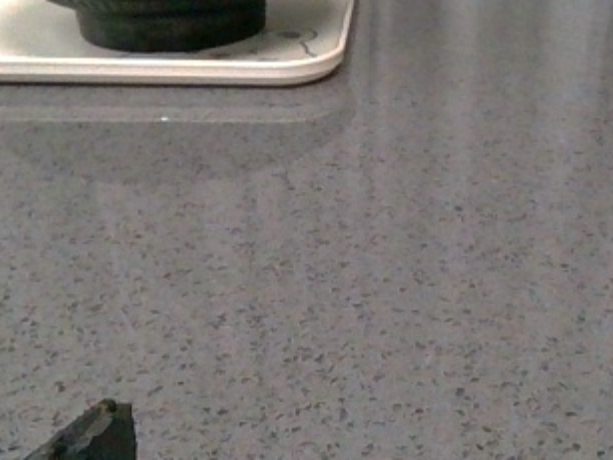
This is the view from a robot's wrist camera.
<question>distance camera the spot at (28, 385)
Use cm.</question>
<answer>Estimated at 22.0 centimeters.</answer>
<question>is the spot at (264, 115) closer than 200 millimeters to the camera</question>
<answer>no</answer>
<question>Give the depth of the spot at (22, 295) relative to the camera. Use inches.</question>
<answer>It's roughly 10.2 inches from the lens.</answer>
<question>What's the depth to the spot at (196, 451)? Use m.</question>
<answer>It's roughly 0.194 meters from the lens.</answer>
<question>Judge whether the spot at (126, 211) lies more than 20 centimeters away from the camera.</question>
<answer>yes</answer>
